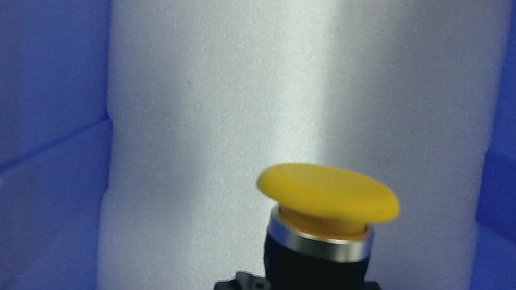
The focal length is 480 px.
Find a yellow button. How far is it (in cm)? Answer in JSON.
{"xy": [326, 201], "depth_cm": 13.5}
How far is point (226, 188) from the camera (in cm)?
21.9
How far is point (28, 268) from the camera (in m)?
0.139
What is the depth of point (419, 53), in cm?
21.5
